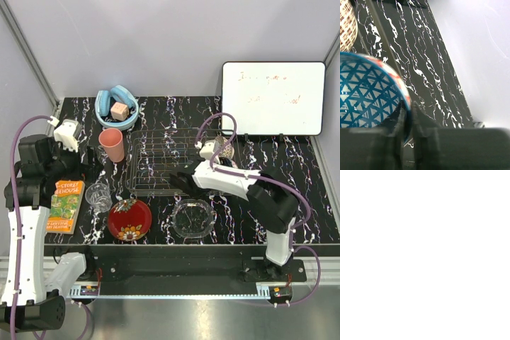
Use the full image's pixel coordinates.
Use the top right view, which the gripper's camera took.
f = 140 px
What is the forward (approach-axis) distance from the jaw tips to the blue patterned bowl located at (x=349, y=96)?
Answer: 19mm.
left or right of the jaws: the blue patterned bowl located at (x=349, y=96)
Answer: Left.
